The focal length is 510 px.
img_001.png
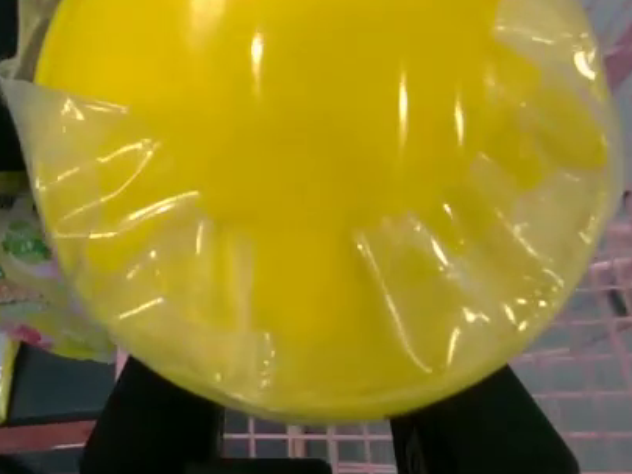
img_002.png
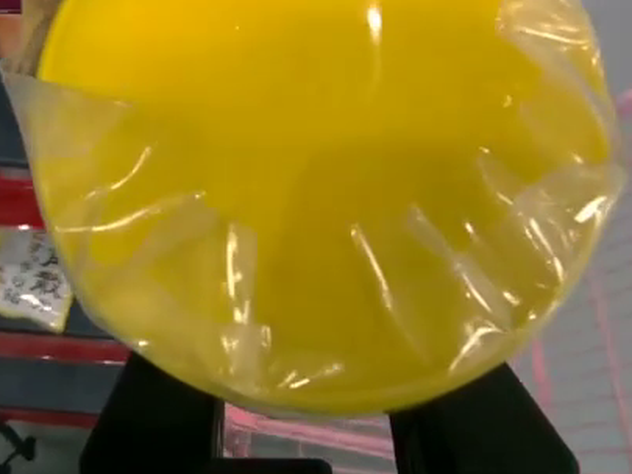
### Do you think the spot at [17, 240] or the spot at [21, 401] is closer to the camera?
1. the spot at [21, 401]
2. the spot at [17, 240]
2. the spot at [17, 240]

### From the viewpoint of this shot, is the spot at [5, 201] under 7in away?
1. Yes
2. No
2. No

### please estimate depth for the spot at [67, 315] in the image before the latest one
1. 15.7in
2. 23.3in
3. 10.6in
1. 15.7in

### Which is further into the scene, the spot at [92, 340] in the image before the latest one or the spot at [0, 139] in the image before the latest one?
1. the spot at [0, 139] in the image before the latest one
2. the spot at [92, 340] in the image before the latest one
1. the spot at [0, 139] in the image before the latest one

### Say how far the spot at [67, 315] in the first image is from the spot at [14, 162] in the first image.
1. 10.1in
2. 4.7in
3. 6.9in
1. 10.1in

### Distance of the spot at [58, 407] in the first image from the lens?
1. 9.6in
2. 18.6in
2. 18.6in

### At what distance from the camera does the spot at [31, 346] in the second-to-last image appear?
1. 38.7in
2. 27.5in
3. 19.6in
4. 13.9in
3. 19.6in

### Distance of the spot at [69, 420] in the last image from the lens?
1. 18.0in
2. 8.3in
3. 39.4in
3. 39.4in

